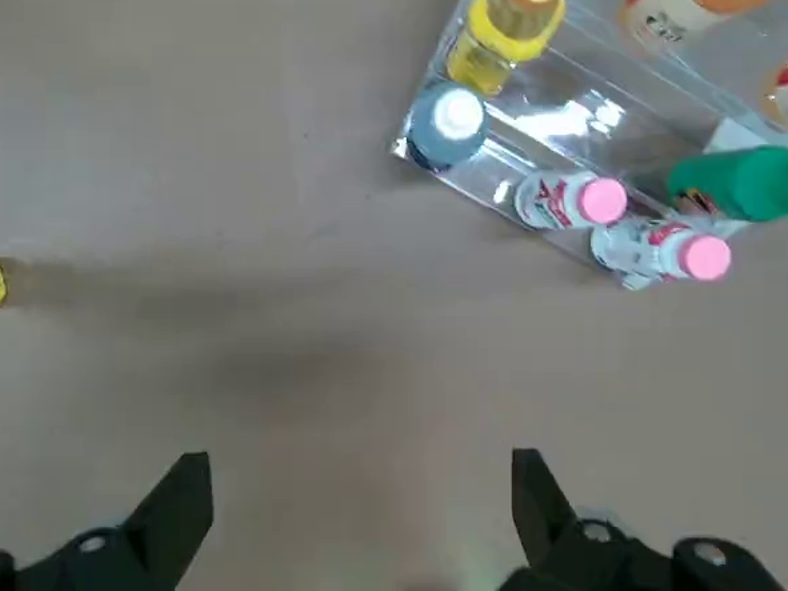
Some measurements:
> To line the hand up with the small yellow bottle at pixel (516, 14), how far left or right, and how far up or down?
3.4 inches right and 7.9 inches up
> Please give the three-axis offset from the jaws to the green bottle at pixel (764, 183).
12.0 inches right, 3.8 inches up and 10.6 inches forward
> If the gripper moves 4 inches in the direction it points, is it still short of the small yellow bottle at pixel (516, 14), or not?
yes
